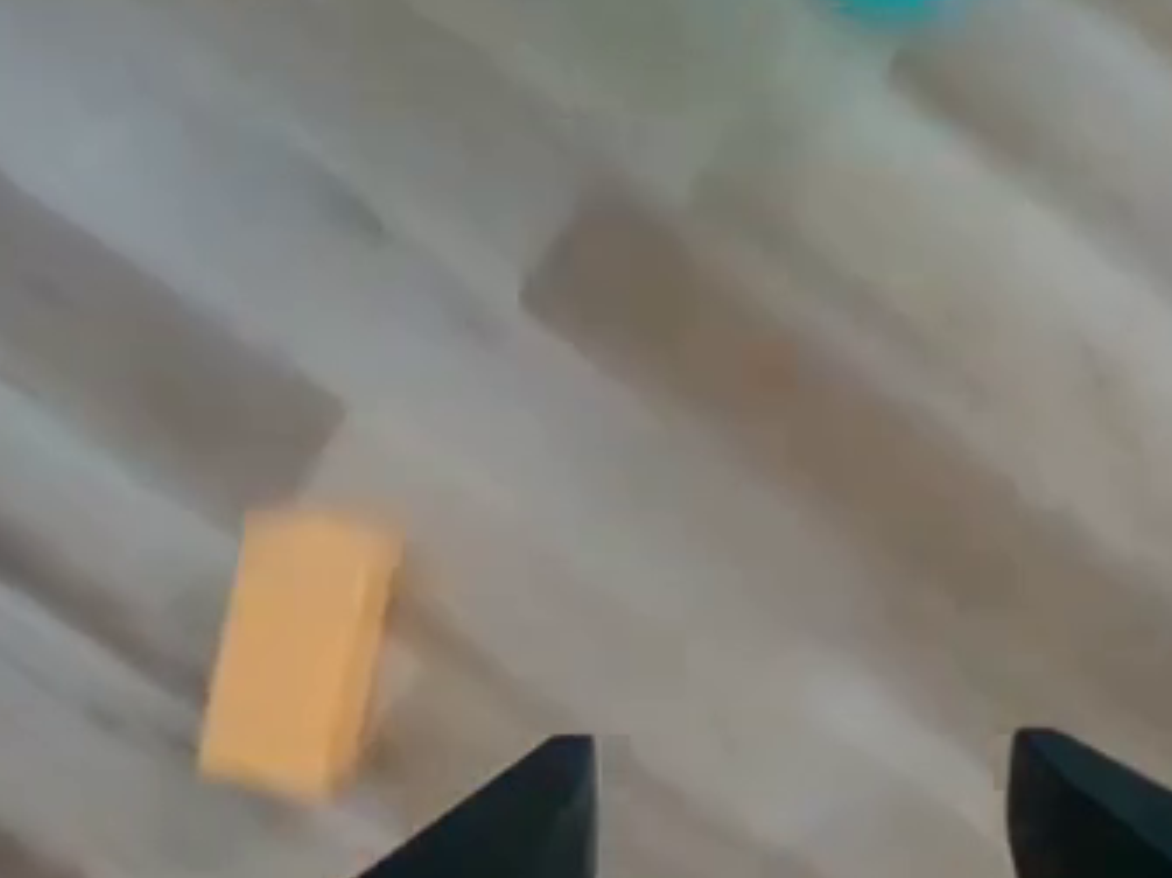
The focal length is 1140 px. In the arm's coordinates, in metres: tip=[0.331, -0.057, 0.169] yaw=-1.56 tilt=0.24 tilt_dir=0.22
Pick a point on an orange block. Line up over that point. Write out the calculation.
Orange block: at (292, 680)
Where the gripper would land: (786, 566)
Gap right in the image ≈ -0.114 m
Gap up in the image ≈ -0.024 m
Image right, in the arm's axes = (cos(yaw), sin(yaw)) = (cos(-1.56), sin(-1.56)) = (0.011, -1.000)
Image up, in the arm's axes = (-sin(yaw), cos(yaw)) = (1.000, 0.011)
Move = gap right · image right + gap up · image up = -0.114 · (0.011, -1.000) + (-0.024) · (1.000, 0.011) = (-0.025, 0.114) m
Target = tip + move = (0.331, -0.057) + (-0.025, 0.114) = (0.306, 0.057) m
Distance to move = √((-0.025)² + 0.114²) = 0.117 m
Lined up already (within 0.02 m)? 0.117 ≥ 0.02, so no
